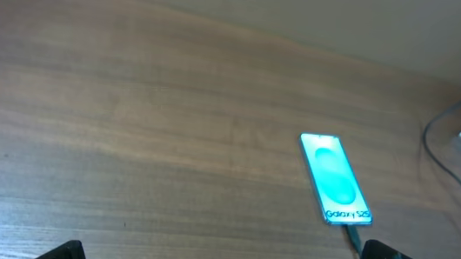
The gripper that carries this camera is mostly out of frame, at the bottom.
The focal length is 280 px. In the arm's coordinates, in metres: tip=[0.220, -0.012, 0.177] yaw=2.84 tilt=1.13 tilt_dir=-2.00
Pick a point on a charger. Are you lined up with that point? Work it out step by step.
Charger: pixel (351, 238)
Going straight down, the gripper lands: below the image
Offset right in the image ≈ 0.210 m
Offset up in the image ≈ 0.098 m
Image right, in the arm's axes = (cos(yaw), sin(yaw)) = (cos(2.84), sin(2.84)) = (-0.955, 0.297)
Image up, in the arm's axes = (-sin(yaw), cos(yaw)) = (-0.297, -0.955)
Move = offset right × image right + offset up × image up = 0.210 × (-0.955, 0.297) + 0.098 × (-0.297, -0.955) = (-0.230, -0.031) m
Target = tip + move = (0.220, -0.012) + (-0.230, -0.031) = (-0.010, -0.043) m
Length of the move = √((-0.230)² + (-0.031)²) = 0.232 m
Lined up (within 0.02 m)? 0.232 ≥ 0.02, so no
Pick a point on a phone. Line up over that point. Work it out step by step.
Phone: pixel (335, 176)
Going straight down, the gripper lands: below the image
Offset right in the image ≈ 0.206 m
Offset up in the image ≈ 0.183 m
Image right, in the arm's axes = (cos(yaw), sin(yaw)) = (cos(2.84), sin(2.84)) = (-0.955, 0.297)
Image up, in the arm's axes = (-sin(yaw), cos(yaw)) = (-0.297, -0.955)
Move = offset right × image right + offset up × image up = 0.206 × (-0.955, 0.297) + 0.183 × (-0.297, -0.955) = (-0.251, -0.114) m
Target = tip + move = (0.220, -0.012) + (-0.251, -0.114) = (-0.031, -0.126) m
Length of the move = √((-0.251)² + (-0.114)²) = 0.276 m
Already lined up (within 0.02 m)? 0.276 ≥ 0.02, so no
